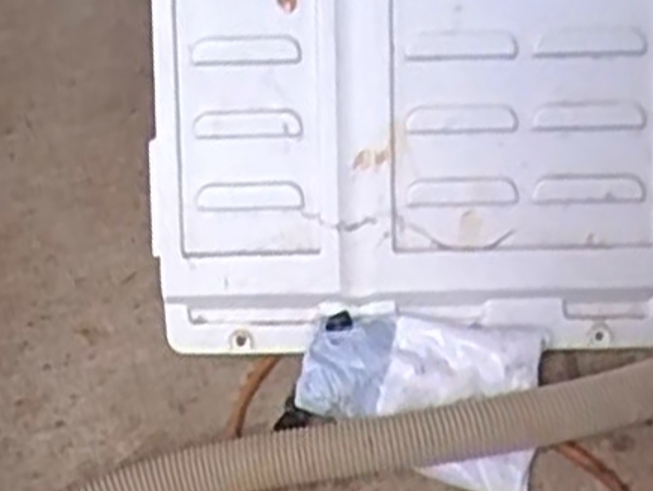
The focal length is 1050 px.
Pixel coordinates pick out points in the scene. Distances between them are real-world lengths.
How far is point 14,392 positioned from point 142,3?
1.649 ft

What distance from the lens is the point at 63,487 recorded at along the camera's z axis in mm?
683

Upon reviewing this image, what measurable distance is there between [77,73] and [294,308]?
0.387 meters

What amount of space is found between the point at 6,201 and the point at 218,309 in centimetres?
25.6

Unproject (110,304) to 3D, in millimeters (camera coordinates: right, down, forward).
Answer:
(-162, 44, 789)

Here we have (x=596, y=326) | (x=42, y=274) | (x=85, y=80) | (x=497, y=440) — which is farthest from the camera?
(x=85, y=80)

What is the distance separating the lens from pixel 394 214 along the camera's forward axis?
72.1cm

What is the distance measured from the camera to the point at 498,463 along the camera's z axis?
0.664 metres

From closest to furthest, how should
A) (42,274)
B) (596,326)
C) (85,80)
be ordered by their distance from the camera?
(596,326), (42,274), (85,80)

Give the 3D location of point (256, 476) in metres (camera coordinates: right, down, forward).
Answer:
(-0.043, 0.140, 0.651)

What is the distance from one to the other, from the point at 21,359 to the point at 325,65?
0.302m

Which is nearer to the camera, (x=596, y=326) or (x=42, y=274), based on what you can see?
(x=596, y=326)

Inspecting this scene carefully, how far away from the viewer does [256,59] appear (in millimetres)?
701

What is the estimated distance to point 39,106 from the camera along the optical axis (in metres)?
0.956

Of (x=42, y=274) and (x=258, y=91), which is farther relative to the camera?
(x=42, y=274)

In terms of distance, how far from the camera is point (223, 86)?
0.703m

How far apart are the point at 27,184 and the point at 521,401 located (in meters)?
0.461

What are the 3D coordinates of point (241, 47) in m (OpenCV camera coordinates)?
(-0.057, -0.133, 0.697)

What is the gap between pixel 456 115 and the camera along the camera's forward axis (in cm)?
71.2

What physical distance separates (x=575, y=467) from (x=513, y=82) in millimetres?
252

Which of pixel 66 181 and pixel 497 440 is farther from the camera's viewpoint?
pixel 66 181

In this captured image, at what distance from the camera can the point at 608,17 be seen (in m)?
0.699

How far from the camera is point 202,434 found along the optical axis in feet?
2.332
